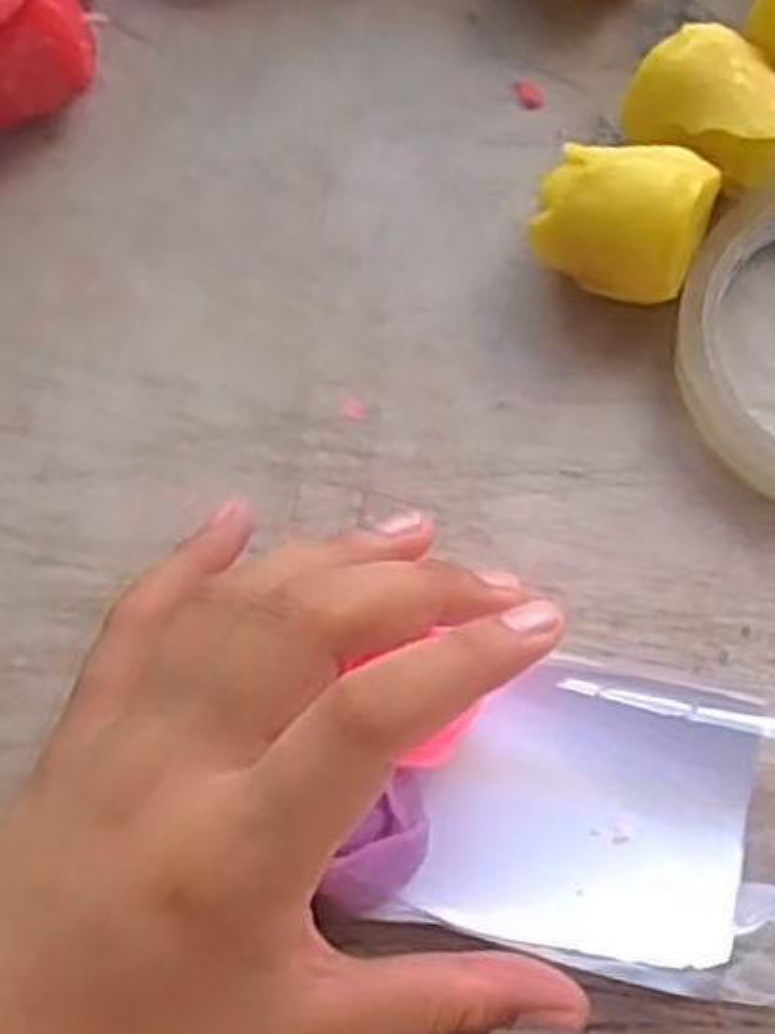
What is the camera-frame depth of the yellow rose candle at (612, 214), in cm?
30.8
